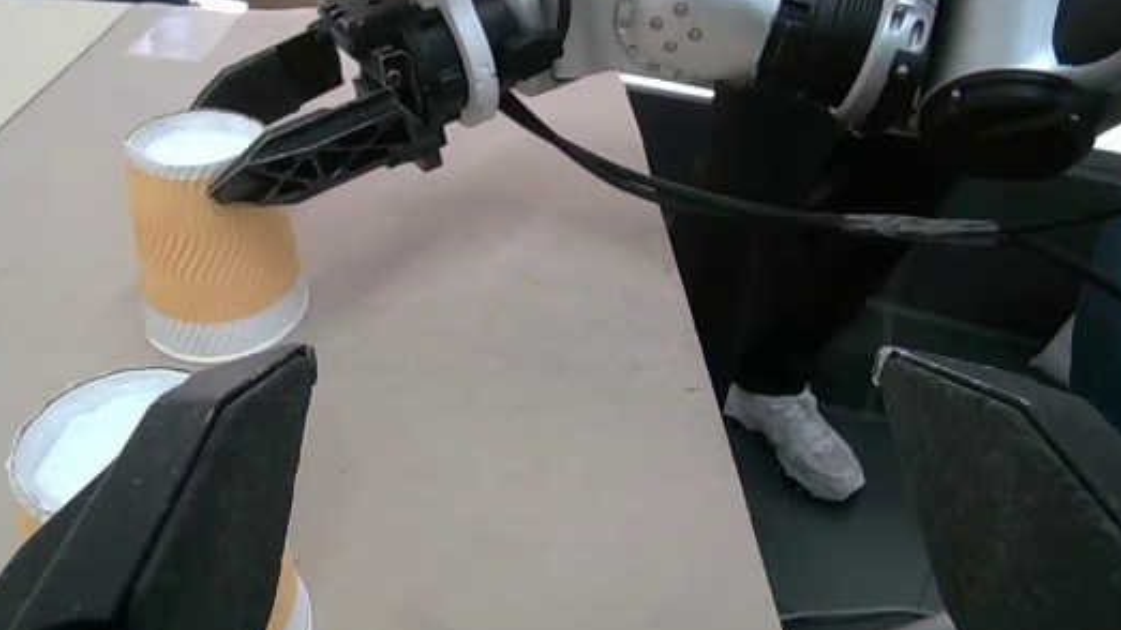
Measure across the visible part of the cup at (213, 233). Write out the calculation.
Actual size ≈ 5.9 cm
Endpoints: (138, 251), (288, 217)
Size in the image = √((288 − 138)² + (251 − 217)²) = 154 px
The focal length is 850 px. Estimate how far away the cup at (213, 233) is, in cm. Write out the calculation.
Distance from the camera = focal length × actual size ÷ size in the image = 850 × 5.9 ÷ 154 = 32.6 cm
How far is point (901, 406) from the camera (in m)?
0.098
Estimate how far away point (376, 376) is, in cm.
35.0
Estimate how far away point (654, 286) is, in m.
0.410
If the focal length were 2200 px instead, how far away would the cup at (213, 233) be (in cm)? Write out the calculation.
Distance from the camera = focal length × actual size ÷ size in the image = 2200 × 5.9 ÷ 154 = 84.3 cm
